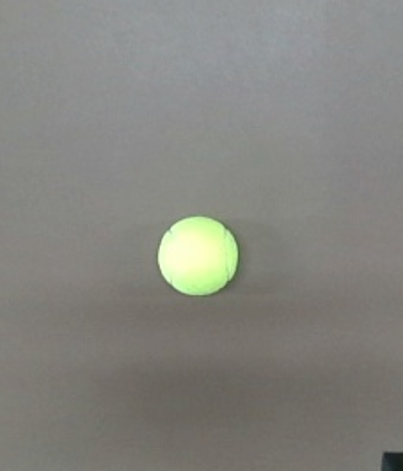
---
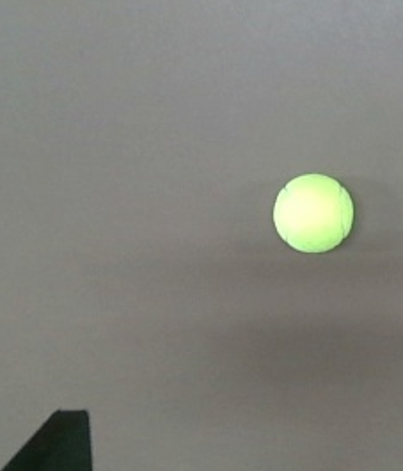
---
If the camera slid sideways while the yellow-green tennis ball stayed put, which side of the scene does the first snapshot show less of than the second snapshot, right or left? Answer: left
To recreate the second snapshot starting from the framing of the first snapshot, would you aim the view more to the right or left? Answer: left
